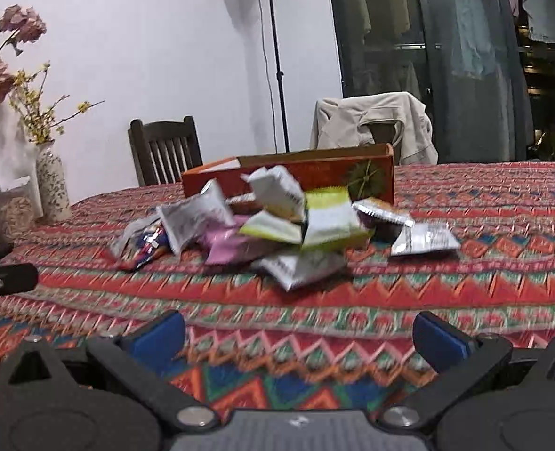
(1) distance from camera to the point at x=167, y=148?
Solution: 128.9 centimeters
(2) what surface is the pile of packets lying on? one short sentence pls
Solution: They're on a table covered with a red, zigzag-patterned cloth.
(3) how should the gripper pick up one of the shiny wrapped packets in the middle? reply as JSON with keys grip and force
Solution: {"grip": "pinch one packet from the top of the pile by its edges", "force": "light, so the wrapper and contents aren't crushed"}
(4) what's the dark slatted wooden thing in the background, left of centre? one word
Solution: Chair
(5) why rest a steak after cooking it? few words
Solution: so it keeps its juices
